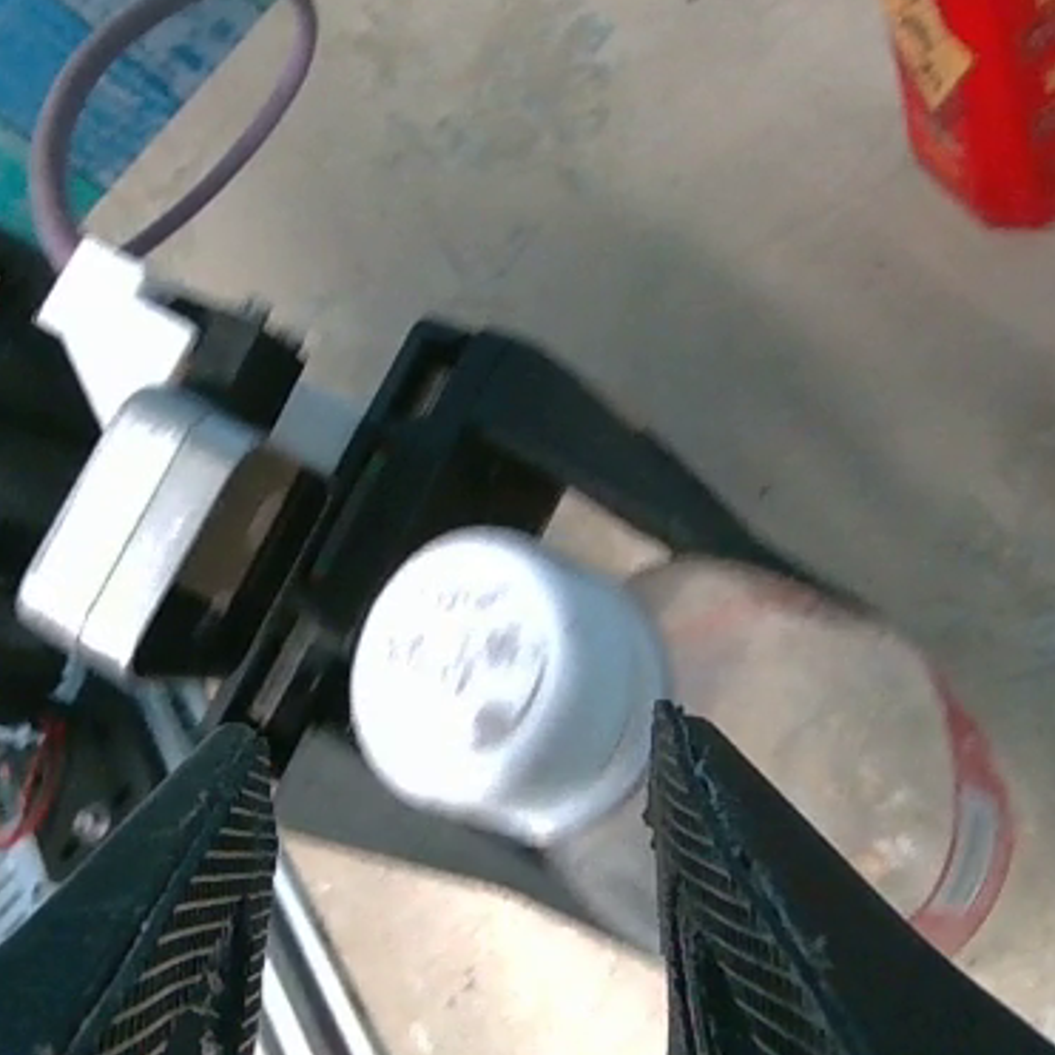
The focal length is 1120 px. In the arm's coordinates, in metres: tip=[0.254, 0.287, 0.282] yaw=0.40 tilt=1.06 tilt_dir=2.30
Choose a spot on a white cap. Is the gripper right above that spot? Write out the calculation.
White cap: at (493, 683)
Where the gripper would land: (591, 814)
Gap right in the image ≈ -0.007 m
Gap up in the image ≈ 0.013 m
Image right, in the arm's axes = (cos(yaw), sin(yaw)) = (cos(0.40), sin(0.40)) = (0.921, 0.389)
Image up, in the arm's axes = (-sin(yaw), cos(yaw)) = (-0.389, 0.921)
Move = gap right × image right + gap up × image up = -0.007 × (0.921, 0.389) + 0.013 × (-0.389, 0.921) = (-0.012, 0.009) m
New position = tip + move = (0.254, 0.287) + (-0.012, 0.009) = (0.242, 0.296) m
Length of the move = √((-0.012)² + 0.009²) = 0.015 m
Lined up (within 0.02 m)? 0.015 < 0.02, so yes
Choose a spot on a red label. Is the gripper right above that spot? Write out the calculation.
Red label: at (976, 834)
Where the gripper would land: (591, 814)
Gap right in the image ≈ 0.023 m
Gap up in the image ≈ 0.006 m
Image right, in the arm's axes = (cos(yaw), sin(yaw)) = (cos(0.40), sin(0.40)) = (0.921, 0.389)
Image up, in the arm's axes = (-sin(yaw), cos(yaw)) = (-0.389, 0.921)
Move = gap right × image right + gap up × image up = 0.023 × (0.921, 0.389) + 0.006 × (-0.389, 0.921) = (0.019, 0.014) m
New position = tip + move = (0.254, 0.287) + (0.019, 0.014) = (0.273, 0.301) m
Length of the move = √(0.019² + 0.014²) = 0.024 m
Lined up (within 0.02 m)? 0.024 ≥ 0.02, so no
